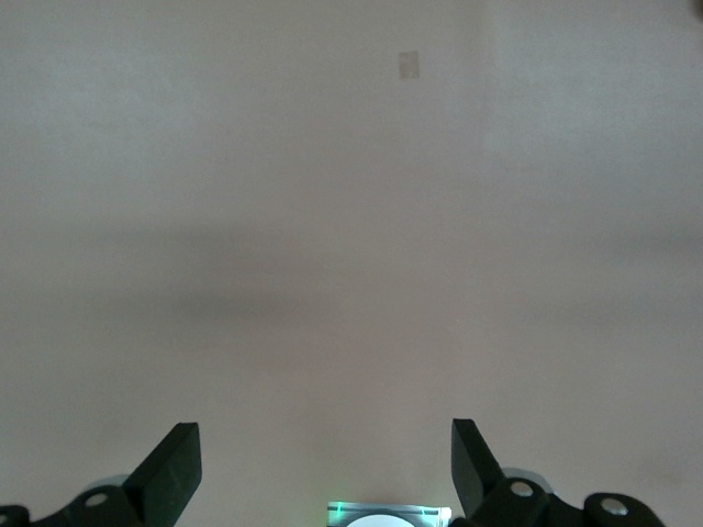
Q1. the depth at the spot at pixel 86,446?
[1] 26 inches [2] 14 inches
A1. [1]

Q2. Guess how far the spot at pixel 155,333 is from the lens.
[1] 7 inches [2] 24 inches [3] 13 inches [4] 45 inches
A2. [2]

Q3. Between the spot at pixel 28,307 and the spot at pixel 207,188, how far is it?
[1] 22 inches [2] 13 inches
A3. [2]

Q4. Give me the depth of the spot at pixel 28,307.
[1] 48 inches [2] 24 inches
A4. [2]

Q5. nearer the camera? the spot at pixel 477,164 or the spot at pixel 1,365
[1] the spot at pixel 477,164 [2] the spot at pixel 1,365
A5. [1]

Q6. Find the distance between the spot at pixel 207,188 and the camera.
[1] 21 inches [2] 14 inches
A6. [1]

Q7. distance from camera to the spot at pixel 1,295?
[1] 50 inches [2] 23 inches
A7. [2]

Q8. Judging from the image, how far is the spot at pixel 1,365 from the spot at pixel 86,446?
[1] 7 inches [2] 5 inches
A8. [1]

